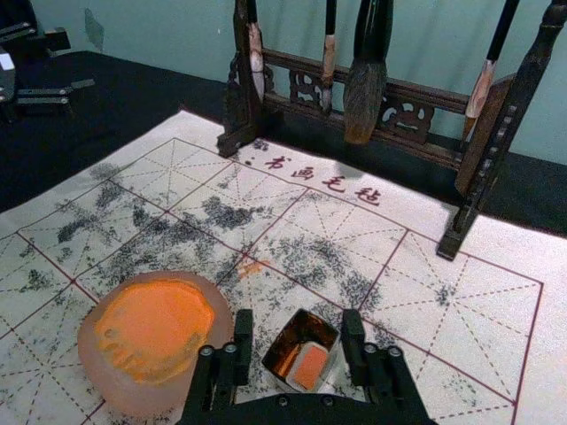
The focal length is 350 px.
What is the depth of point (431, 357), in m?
0.217
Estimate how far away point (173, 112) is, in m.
0.484
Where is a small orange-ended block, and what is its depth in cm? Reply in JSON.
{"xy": [314, 360], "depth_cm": 17.7}
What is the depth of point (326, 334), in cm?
18.7
